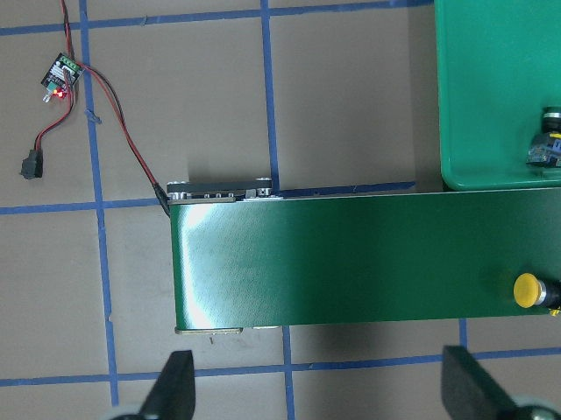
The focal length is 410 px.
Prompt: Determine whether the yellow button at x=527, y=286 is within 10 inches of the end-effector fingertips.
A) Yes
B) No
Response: B

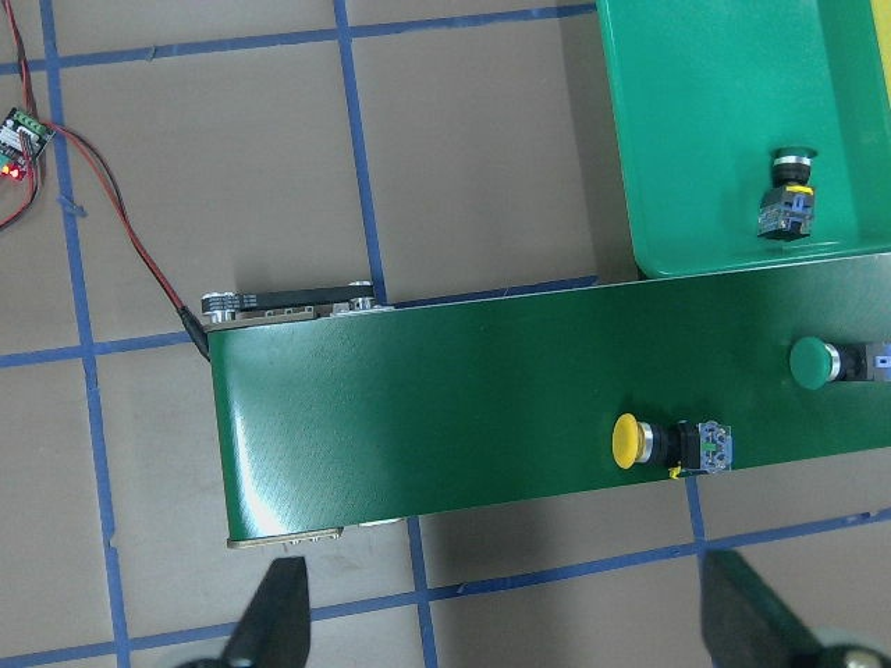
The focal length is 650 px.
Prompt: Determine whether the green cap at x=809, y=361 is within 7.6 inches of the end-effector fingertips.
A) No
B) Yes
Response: A

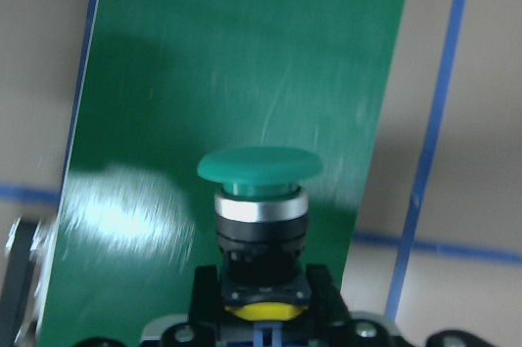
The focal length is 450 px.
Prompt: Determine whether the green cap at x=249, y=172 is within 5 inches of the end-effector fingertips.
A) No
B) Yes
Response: B

